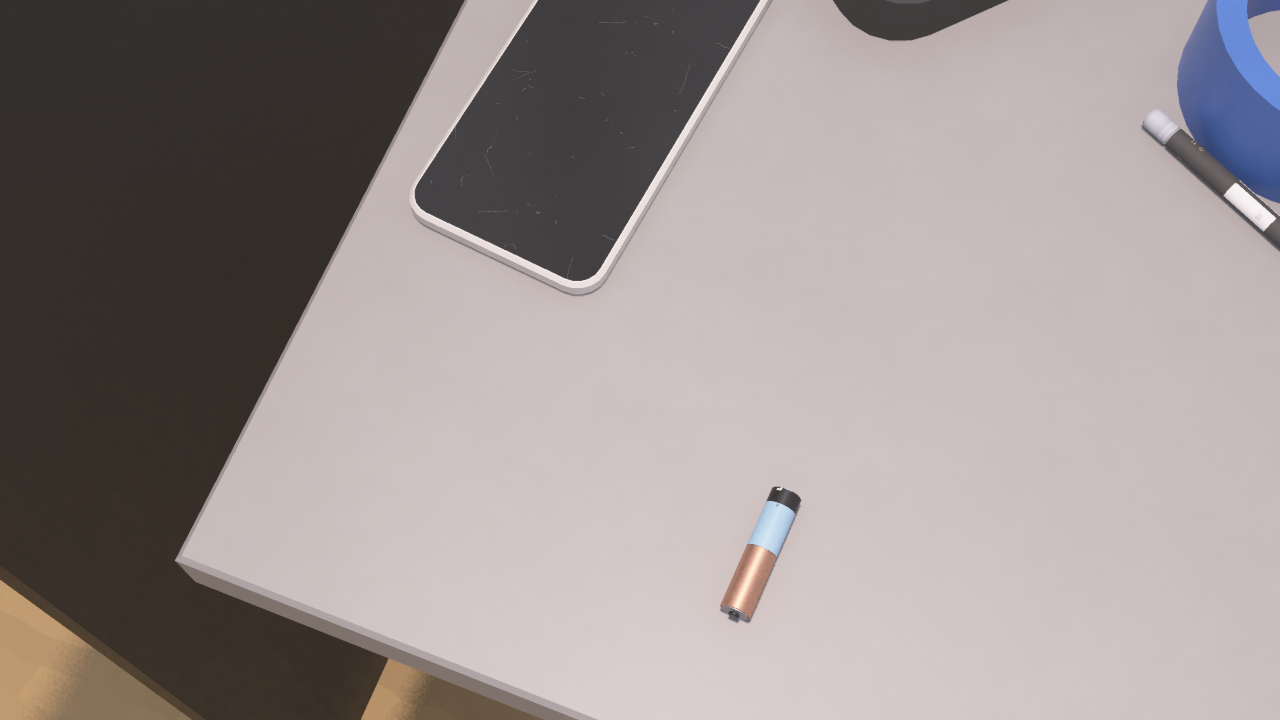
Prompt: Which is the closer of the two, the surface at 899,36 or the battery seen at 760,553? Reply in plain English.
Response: The battery seen at 760,553 sits closer.

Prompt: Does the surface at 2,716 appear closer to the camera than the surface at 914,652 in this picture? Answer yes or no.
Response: No

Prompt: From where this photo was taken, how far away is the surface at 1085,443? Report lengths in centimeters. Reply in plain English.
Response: The depth is 55.8 centimetres.

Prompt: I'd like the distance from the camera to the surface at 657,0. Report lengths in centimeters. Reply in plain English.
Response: 62.1 centimetres or so.

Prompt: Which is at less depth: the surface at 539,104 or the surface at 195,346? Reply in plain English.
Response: Closer: the surface at 539,104

